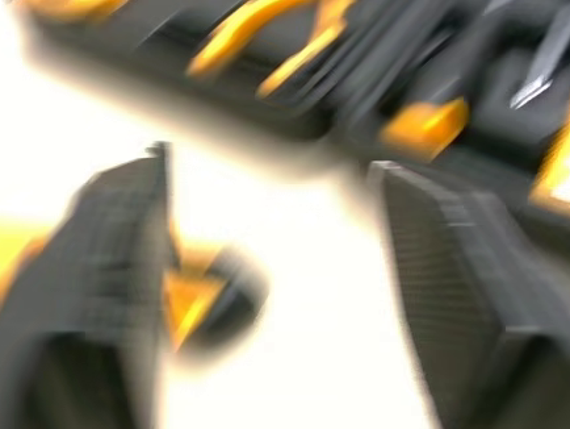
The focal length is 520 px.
the knife at 187,300 depth value (centimetres) ... 19.1
the surface at 508,132 observed depth (centimetres) ... 20.7
the surface at 317,378 range from camera (centimetres) ... 17.5
camera depth of the surface at 319,366 (centimetres) ... 17.7
3D distance between the surface at 214,325 and the knife at 187,300 (centimetres) ... 1.4
